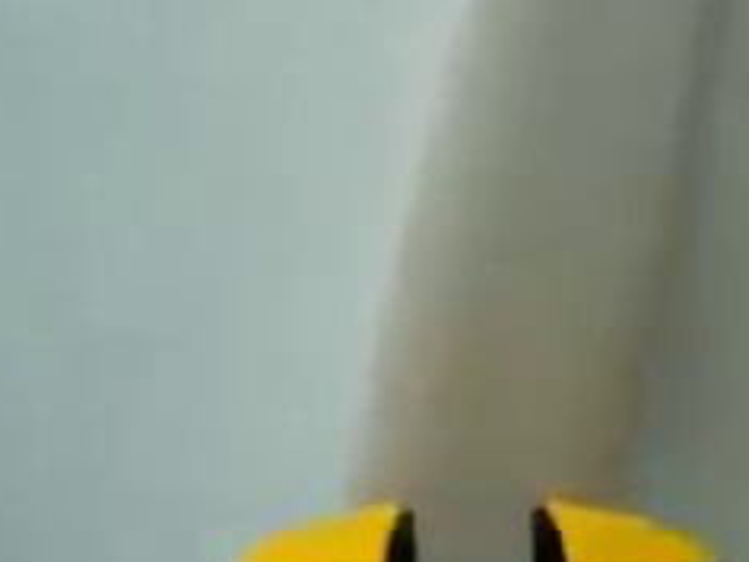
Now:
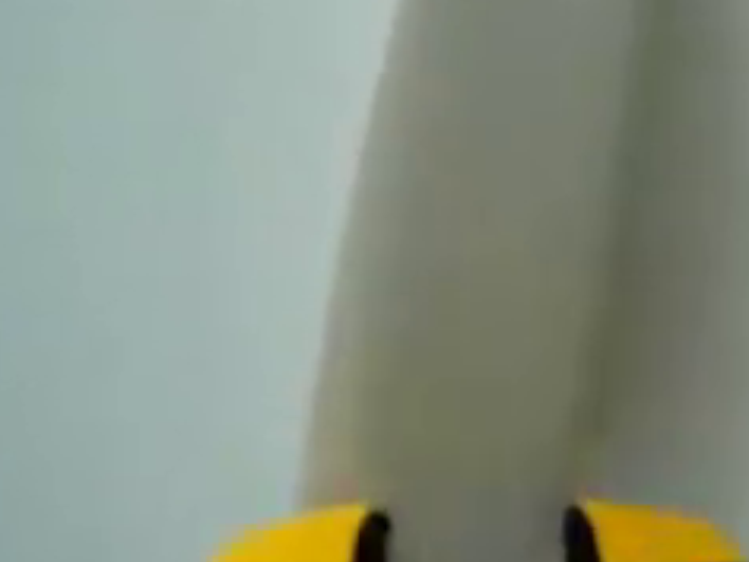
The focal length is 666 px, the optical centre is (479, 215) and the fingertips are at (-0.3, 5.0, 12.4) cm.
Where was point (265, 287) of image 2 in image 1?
[320, 300]
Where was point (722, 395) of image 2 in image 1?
out of view
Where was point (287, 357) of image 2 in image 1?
[338, 368]
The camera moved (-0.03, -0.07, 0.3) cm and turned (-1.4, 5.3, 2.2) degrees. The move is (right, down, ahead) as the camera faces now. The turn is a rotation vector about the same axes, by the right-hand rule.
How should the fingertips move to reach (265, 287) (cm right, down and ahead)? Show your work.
Match in image 1: (320, 300)
Lens distortion: small
With the camera's turn undone = (320, 300) rotated by (1.4, -5.3, -2.2) degrees = (257, 293)
Parallax in x = 257 − 265 = -8 px, too small to triangulate
Depth ≈ 15.6 cm
Right of the camera ≈ -5.2 cm
Down from the camera ≈ 1.8 cm
Offset = (right, down, depth) − fingertips = (-5.2, 1.8, 15.6) − (-0.3, 5.0, 12.4) = (-4.9, -3.2, 3.2) cm
If I closed now, would that point be between the fingertips? no
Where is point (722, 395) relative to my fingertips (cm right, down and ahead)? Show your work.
Match in image 1: out of view, so can't triangulate
Depth ≈ 14.4 cm
Right of the camera ≈ 5.7 cm
Down from the camera ≈ 4.2 cm
Offset = (right, down, depth) − fingertips = (5.7, 4.2, 14.4) − (-0.3, 5.0, 12.4) = (6.0, -0.8, 2.0) cm
If I closed now, would that point be between the fingertips? no
